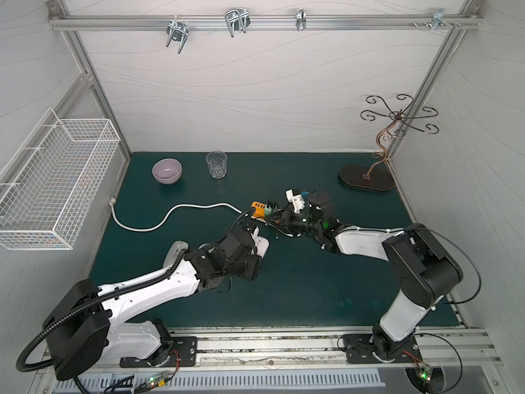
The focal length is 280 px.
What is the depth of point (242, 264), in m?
0.696
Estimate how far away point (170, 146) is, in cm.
122.6
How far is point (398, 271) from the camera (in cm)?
50.7
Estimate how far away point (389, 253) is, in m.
0.512
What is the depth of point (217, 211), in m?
1.048
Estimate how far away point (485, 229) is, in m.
0.779
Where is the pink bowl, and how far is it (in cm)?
(167, 171), 113.0 cm
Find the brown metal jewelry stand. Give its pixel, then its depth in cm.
(380, 175), 111.8 cm
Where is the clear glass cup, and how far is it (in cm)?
(217, 160), 116.0 cm
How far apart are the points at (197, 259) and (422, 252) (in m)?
0.456
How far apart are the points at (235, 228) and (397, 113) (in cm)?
67.5
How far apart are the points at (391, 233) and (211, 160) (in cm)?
76.3
